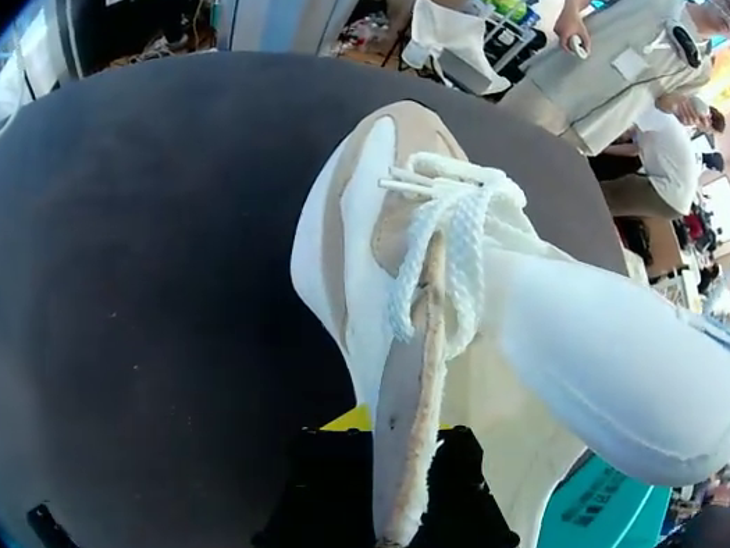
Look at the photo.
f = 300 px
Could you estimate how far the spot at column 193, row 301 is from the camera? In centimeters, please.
20.2 centimeters.
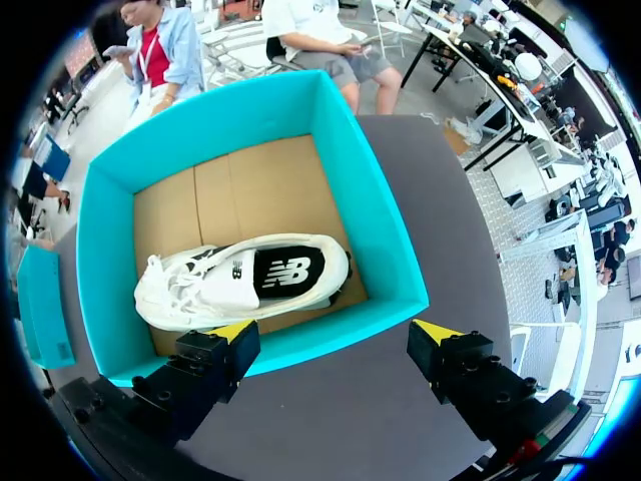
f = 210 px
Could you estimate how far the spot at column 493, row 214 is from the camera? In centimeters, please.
140.9 centimeters.
